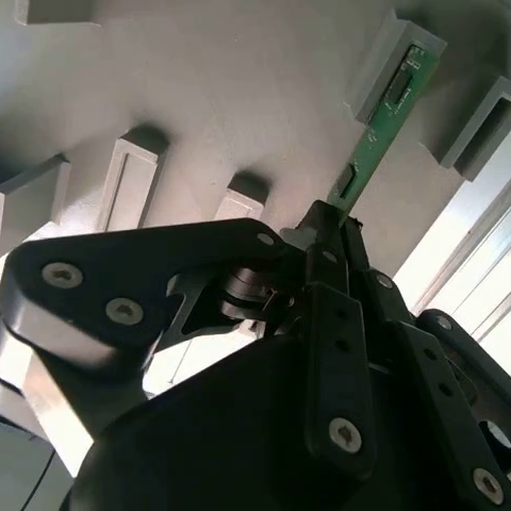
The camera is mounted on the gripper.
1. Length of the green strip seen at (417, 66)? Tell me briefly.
Probably 61 mm.
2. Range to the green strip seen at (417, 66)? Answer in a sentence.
I'd estimate 139 mm.
